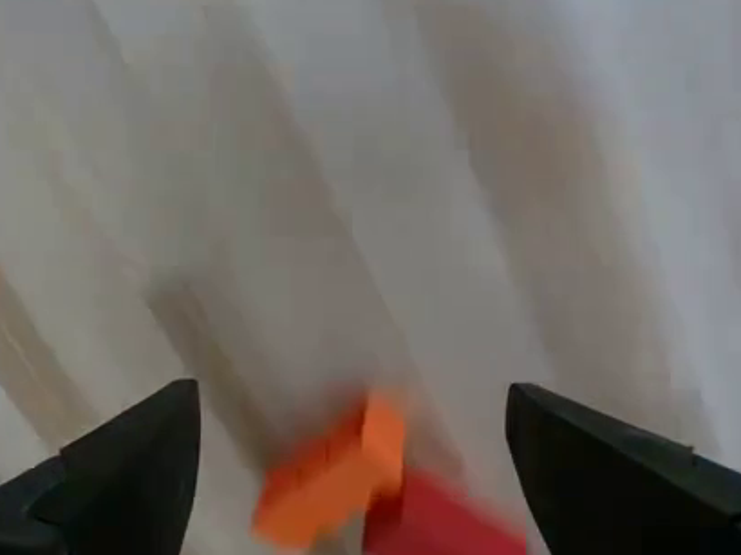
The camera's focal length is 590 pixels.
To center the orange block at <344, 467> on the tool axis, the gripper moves 0.004 m to the right and 0.070 m down.
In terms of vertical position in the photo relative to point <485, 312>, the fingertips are further down.
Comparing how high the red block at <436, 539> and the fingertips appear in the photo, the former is lower.
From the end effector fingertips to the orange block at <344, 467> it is 0.105 m.
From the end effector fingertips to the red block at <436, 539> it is 0.128 m.
